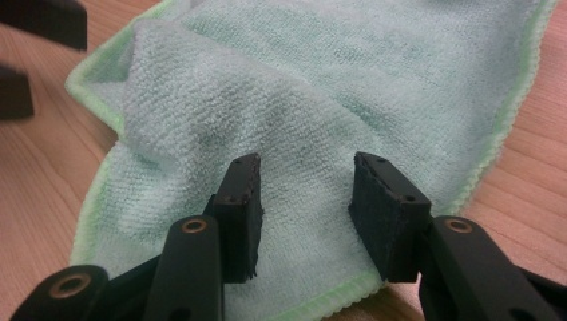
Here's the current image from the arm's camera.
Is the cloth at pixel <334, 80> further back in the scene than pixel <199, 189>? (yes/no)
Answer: yes
